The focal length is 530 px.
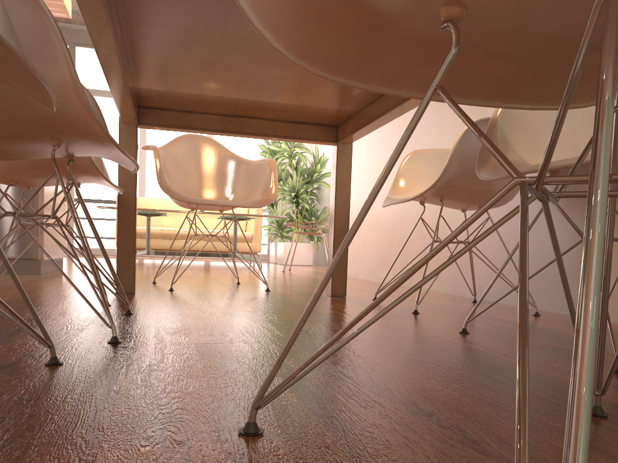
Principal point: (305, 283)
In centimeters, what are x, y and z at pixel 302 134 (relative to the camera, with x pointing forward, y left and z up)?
(240, 1, 67)

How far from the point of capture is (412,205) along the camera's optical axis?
135 inches

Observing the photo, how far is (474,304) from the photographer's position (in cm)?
236

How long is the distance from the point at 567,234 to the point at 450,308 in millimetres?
536

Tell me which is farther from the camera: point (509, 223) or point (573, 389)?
point (509, 223)

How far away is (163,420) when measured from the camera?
0.64m

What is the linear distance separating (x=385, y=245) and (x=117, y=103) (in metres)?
2.34

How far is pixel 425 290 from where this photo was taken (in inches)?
124

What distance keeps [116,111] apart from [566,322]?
25.5ft

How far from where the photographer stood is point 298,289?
2.90 metres

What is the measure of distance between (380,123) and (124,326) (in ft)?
4.09

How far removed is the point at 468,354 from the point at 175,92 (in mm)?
1477

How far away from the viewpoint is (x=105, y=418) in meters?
0.64

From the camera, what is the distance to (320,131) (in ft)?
7.95

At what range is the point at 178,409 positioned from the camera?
69cm

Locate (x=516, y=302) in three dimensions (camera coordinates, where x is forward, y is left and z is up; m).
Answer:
(2.39, -0.95, -0.09)

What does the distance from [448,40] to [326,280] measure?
0.93 feet

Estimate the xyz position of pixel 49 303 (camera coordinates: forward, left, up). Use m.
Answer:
(1.79, 0.86, -0.07)

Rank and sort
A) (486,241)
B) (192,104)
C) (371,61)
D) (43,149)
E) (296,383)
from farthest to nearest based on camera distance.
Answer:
(486,241), (192,104), (43,149), (296,383), (371,61)

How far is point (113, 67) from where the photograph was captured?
4.96 feet

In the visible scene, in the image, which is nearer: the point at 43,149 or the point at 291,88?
the point at 43,149

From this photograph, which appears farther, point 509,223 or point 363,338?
point 509,223

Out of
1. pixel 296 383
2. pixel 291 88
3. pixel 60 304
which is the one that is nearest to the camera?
pixel 296 383
